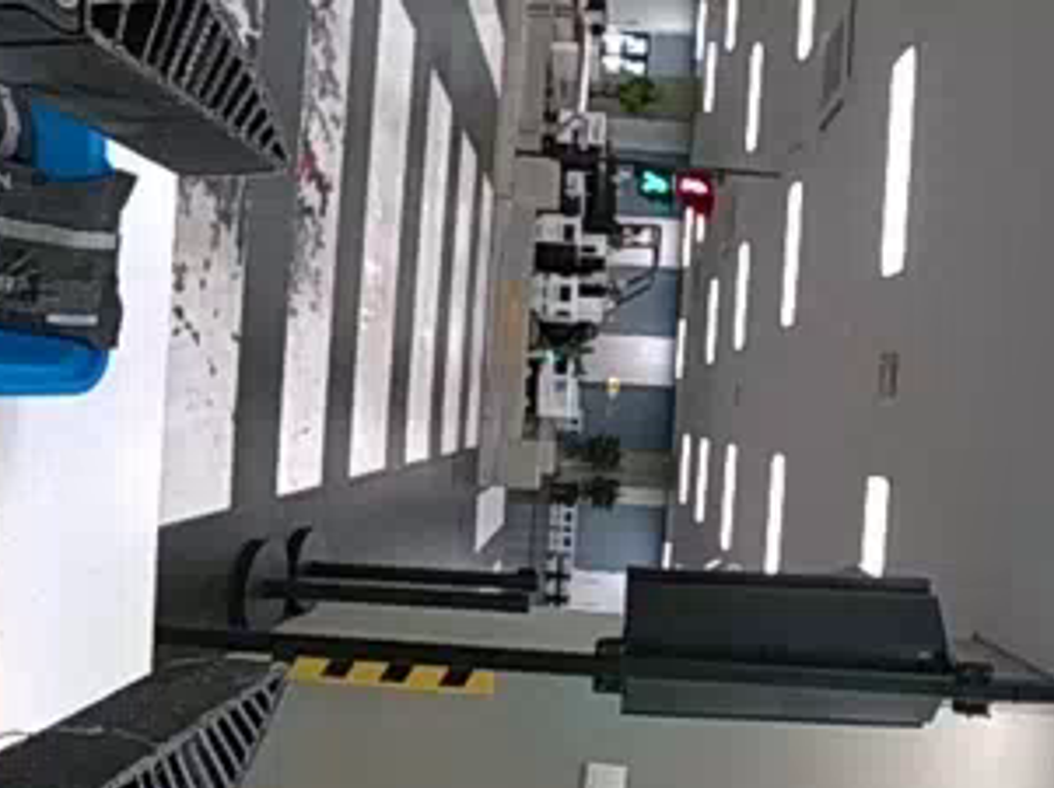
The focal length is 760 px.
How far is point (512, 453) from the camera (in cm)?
701.7
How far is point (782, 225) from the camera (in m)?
7.063
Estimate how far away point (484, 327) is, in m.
6.395
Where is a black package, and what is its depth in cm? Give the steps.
Position in the image: (29, 229)
Edge pixels: (14, 327), (38, 175)
Span in pixels = √((38 - 14)² + (327 - 175)²) = 154 px
Actual span ≈ 7.3 cm
Depth = focal length · actual span / span in pixels = 760 · 7.3 / 154 = 36.0 cm
